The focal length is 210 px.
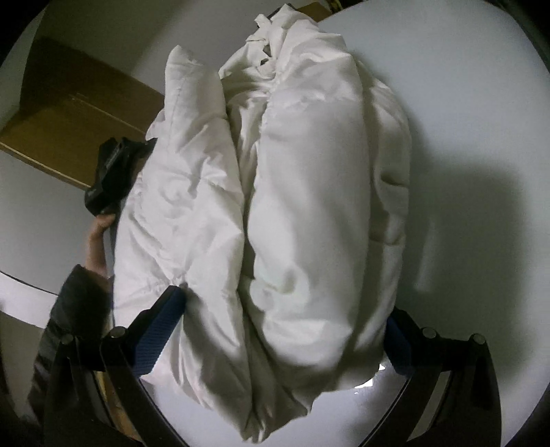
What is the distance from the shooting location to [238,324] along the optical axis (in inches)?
3.17

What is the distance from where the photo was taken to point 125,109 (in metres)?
0.959

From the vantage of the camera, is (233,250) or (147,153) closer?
(233,250)

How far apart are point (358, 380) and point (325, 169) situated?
95 millimetres

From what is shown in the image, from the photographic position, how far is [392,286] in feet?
0.244

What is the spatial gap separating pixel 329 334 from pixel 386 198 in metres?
0.056

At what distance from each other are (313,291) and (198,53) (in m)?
1.687

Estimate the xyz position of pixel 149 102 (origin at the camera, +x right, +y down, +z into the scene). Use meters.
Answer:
(-0.932, -0.933, 1.167)

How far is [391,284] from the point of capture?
7.4cm

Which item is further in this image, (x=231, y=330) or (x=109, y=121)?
(x=109, y=121)

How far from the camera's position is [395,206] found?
0.075 meters

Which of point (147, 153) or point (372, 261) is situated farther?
point (147, 153)

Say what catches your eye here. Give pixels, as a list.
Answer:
- white puffy jacket [275, 213]
- white counter [464, 138]
- dark sleeve [74, 303]

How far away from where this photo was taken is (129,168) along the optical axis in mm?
206

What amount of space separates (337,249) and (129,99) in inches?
64.54

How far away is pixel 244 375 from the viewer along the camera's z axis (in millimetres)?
74

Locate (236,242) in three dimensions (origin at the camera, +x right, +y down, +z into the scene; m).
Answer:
(-0.015, 0.006, 0.084)

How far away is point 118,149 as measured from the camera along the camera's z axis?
0.644 ft
